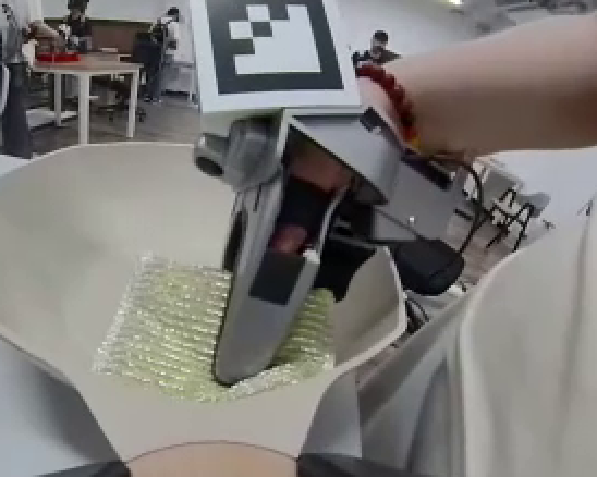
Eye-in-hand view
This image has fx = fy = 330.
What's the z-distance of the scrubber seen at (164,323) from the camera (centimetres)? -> Around 15.8 cm.
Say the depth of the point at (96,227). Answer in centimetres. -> It's 27.5 cm away.
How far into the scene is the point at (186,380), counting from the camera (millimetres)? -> The depth is 145 mm.
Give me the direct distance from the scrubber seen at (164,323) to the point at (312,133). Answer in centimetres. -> ~11.7 cm
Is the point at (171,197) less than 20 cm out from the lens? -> No.
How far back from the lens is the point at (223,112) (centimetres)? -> Maybe 12.7 cm.
